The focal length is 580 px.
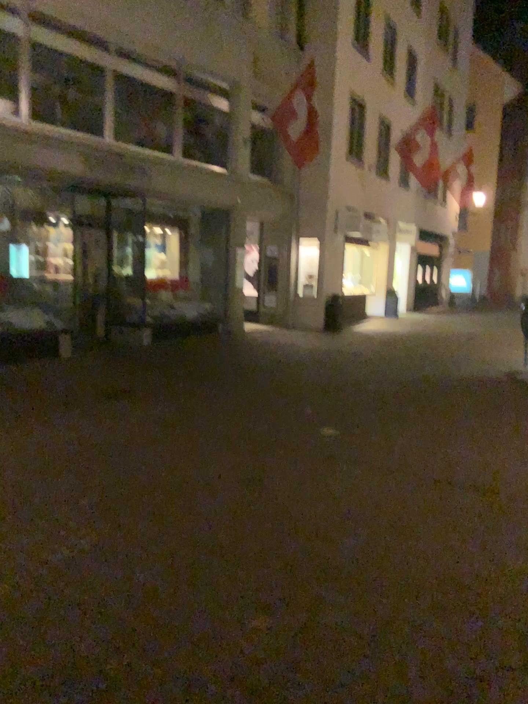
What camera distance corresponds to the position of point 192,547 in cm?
340

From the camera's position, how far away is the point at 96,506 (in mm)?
4109

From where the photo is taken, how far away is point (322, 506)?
3922 mm

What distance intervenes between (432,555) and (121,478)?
2543 mm

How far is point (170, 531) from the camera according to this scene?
3.64 meters

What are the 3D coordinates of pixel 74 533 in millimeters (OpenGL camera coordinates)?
(-1185, -1189, -3666)

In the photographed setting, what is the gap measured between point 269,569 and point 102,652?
957 millimetres

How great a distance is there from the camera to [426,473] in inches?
175

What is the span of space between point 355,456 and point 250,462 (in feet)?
2.89

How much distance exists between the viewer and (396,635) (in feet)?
8.13

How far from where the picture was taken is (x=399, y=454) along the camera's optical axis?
4.94m

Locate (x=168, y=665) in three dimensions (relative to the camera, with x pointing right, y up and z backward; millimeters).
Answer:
(-387, -1306, -2371)

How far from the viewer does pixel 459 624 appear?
8.32 feet

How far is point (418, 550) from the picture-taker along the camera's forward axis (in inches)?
127

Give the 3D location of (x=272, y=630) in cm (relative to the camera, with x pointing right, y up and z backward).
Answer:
(4, -126, -257)
